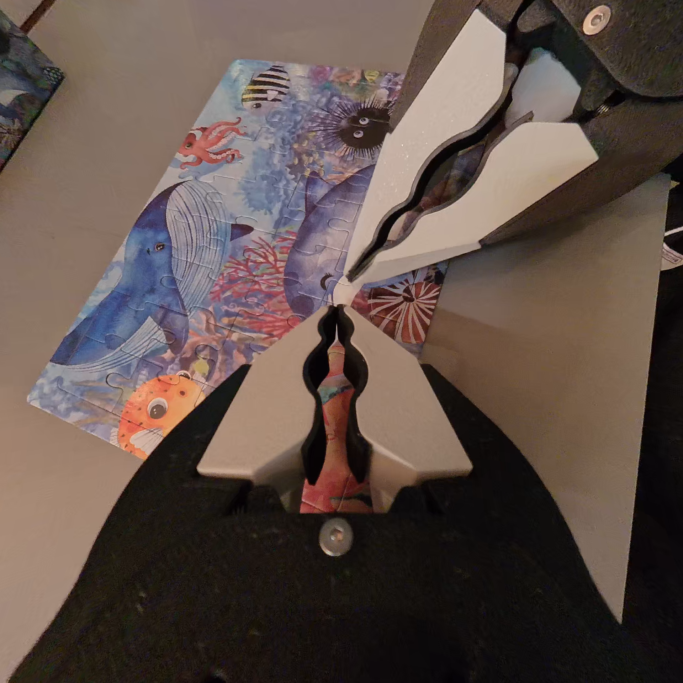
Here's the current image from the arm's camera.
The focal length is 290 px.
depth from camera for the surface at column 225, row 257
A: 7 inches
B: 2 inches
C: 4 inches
A: 7 inches

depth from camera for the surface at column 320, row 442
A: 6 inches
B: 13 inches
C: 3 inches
C: 3 inches

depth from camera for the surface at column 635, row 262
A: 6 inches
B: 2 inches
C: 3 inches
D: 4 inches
A: 6 inches

